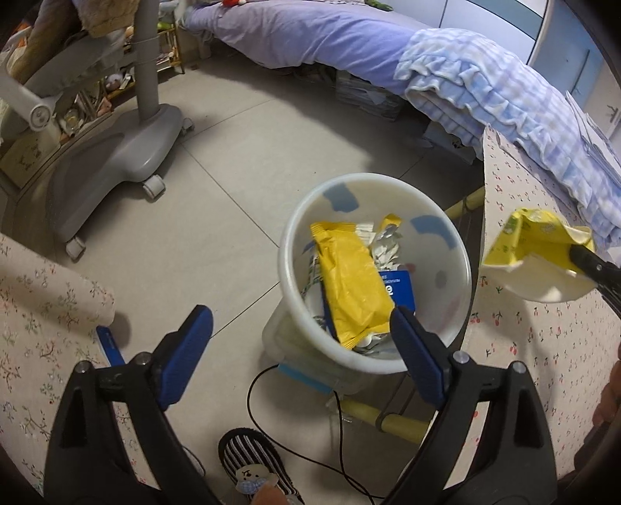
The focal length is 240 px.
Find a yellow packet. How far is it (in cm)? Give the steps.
Pixel: (361, 304)
Endpoints: (324, 288), (378, 273)
Size in pixels = √((378 − 324)² + (288 − 273)²) = 56 px
Actual size ≈ 4.9 cm
Distance = focal length × actual size ÷ size in pixels = 240 × 4.9 ÷ 56 = 21.0 cm
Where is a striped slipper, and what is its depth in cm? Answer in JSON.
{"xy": [242, 446], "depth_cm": 29.9}
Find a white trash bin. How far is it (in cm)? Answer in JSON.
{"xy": [432, 249], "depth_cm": 24.1}
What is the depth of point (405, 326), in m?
0.089
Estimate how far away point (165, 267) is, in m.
0.486
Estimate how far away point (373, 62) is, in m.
0.483
